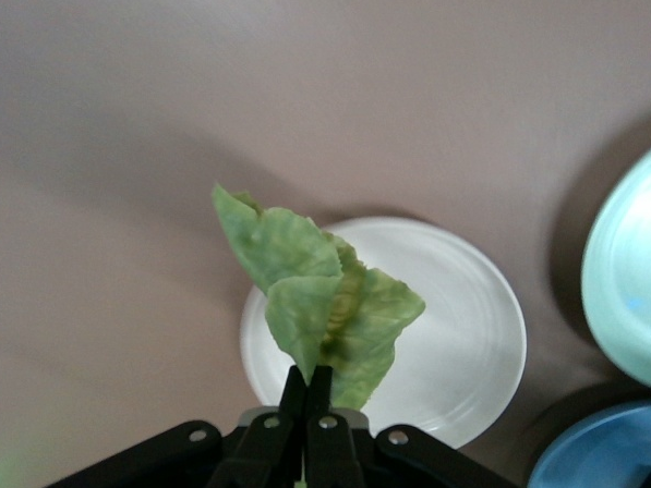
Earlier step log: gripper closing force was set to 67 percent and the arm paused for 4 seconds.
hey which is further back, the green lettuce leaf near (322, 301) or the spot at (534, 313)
the spot at (534, 313)
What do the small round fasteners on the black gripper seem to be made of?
Metal
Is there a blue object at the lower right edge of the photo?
Yes, part of a blue object is visible there.
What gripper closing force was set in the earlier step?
The gripper closing force was set to 67 percent.
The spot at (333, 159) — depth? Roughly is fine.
11 inches
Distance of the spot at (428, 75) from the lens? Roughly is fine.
10 inches
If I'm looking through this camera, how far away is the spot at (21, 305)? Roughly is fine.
14 inches
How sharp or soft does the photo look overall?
Slightly soft and grainy
